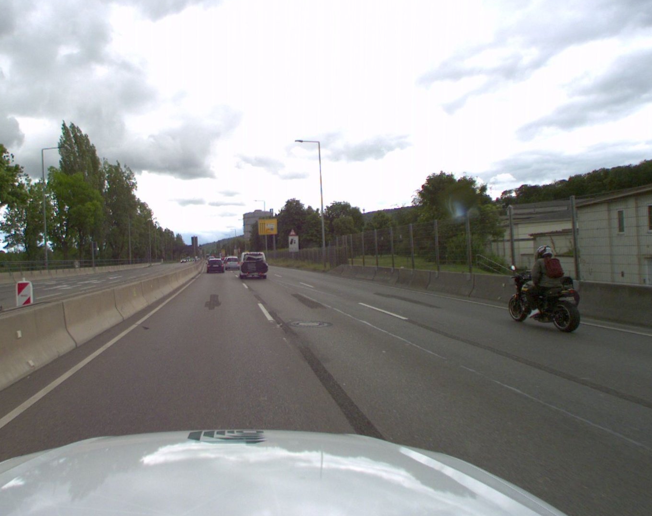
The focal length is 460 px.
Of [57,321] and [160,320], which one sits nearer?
[57,321]

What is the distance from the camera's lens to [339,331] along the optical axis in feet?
31.8

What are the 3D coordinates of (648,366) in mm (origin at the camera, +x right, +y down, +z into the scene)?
(4166, 1432, 7435)

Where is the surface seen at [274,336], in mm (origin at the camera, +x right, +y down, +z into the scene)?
(-1040, 1479, 8871)

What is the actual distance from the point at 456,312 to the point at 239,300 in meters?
7.12

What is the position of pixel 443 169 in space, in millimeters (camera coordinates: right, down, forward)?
(8440, -6651, 38423)

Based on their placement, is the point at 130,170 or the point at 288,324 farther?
the point at 130,170

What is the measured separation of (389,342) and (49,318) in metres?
5.80

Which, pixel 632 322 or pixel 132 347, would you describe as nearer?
pixel 132 347

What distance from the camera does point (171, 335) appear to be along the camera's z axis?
8.72 m

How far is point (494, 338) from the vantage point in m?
9.41

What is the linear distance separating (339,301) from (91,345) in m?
9.83

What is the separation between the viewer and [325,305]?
48.4ft

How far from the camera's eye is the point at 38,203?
42258 mm

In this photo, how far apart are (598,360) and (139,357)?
664 centimetres

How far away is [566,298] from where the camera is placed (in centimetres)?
1035

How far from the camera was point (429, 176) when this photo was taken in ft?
125

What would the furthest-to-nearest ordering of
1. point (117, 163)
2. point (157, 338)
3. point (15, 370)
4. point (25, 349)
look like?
point (117, 163), point (157, 338), point (25, 349), point (15, 370)

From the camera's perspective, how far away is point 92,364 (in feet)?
20.1

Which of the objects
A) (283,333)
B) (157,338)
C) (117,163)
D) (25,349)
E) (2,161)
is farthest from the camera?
(117,163)

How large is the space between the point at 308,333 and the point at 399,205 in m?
65.9

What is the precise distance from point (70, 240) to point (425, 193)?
135ft

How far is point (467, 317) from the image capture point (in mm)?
12357
